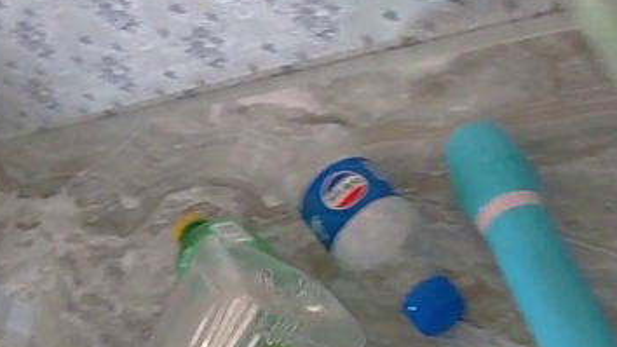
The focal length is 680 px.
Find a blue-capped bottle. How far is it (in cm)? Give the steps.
Position in the image: (372, 229)
Edges: (339, 264), (410, 205)
Apparent span = √((410 − 339)² + (264 − 205)²) = 92 px
Physical span ≈ 5.3 cm
Depth = focal length × physical span / apparent span = 680 × 5.3 / 92 = 39.2 cm
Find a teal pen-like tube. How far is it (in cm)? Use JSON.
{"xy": [495, 183], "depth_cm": 36.7}
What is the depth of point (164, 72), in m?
0.667
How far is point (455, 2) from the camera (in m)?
0.510
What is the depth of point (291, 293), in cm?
23.5
